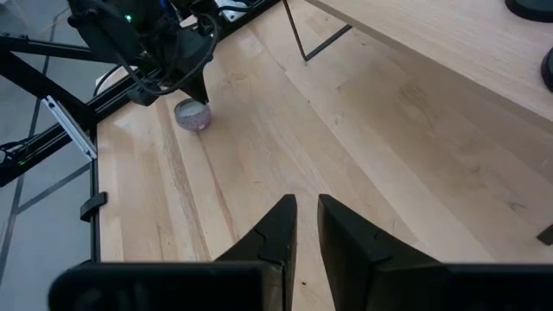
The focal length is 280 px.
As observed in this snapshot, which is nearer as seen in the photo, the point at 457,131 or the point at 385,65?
the point at 457,131

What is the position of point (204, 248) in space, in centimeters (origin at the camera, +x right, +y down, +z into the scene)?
(-10.3, 12.9, 38.9)

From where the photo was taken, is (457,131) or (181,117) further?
(181,117)

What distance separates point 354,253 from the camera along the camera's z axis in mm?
66

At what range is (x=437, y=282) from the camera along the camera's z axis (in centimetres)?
3.7

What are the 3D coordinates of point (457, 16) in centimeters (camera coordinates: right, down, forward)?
(15.6, -12.1, 24.1)

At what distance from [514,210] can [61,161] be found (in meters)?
0.866

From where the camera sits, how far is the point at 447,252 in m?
0.284

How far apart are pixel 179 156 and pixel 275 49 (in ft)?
0.902

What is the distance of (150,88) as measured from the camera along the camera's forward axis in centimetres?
39.6

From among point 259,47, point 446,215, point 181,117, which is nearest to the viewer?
point 446,215

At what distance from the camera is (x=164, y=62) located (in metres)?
0.393

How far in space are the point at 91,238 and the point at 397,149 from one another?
514mm

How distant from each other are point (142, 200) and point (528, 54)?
1.711 ft

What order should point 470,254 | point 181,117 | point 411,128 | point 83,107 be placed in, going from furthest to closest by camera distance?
point 83,107
point 181,117
point 411,128
point 470,254

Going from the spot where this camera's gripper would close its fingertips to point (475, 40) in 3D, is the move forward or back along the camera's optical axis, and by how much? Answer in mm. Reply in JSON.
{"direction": "forward", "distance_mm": 114}

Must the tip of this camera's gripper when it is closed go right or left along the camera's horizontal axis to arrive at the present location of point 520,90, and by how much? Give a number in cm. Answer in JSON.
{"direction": "right", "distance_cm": 15.7}

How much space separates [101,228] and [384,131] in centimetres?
48.9

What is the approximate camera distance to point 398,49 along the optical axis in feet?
0.846

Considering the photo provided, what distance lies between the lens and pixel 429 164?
333 millimetres

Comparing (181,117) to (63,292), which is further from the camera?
(181,117)

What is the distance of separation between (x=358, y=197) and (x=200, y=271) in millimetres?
331

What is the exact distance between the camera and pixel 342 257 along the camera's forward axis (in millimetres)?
75

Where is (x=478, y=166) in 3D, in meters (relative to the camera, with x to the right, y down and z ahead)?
(0.226, 0.011, 0.312)

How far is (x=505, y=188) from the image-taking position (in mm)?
292

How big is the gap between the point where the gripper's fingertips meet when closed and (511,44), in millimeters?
220

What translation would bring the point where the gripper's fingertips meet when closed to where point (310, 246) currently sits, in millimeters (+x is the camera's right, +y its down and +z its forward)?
(29, 91, 227)
